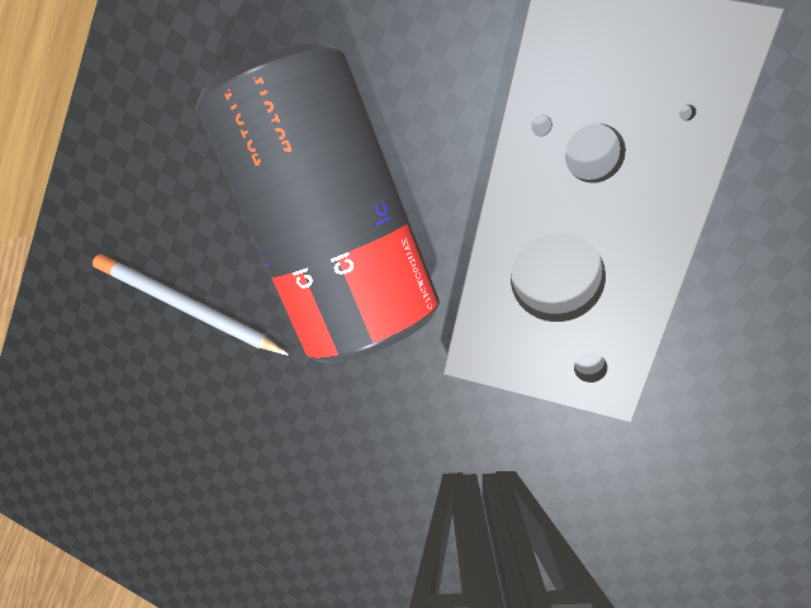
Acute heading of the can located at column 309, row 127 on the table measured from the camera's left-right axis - 68 deg
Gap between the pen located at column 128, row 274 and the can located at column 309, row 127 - 1.5 in
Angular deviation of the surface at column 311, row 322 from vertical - 66 deg
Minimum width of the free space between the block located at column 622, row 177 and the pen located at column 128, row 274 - 3.4 in
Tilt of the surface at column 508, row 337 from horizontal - 0 deg
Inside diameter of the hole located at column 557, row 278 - 1.6 in
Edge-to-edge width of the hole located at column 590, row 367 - 0.6 in
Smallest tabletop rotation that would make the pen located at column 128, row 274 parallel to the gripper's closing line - 26 deg
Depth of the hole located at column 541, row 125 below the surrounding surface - 0.3 in
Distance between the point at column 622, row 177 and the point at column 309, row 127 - 5.0 in
